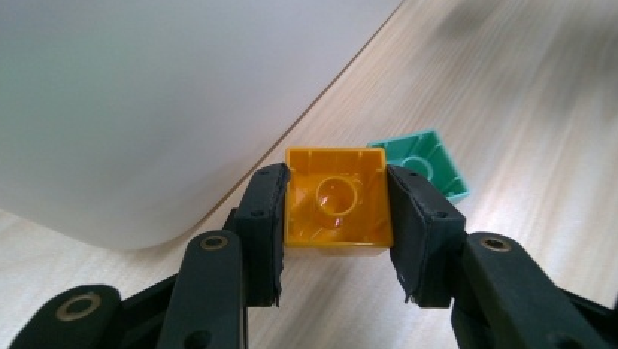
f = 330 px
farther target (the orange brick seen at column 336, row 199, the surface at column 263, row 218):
orange brick seen at column 336, row 199
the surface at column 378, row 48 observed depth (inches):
7
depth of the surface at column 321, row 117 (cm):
17
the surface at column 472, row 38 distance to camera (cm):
20
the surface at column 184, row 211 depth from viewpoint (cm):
11
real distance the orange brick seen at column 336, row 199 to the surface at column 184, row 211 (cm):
5
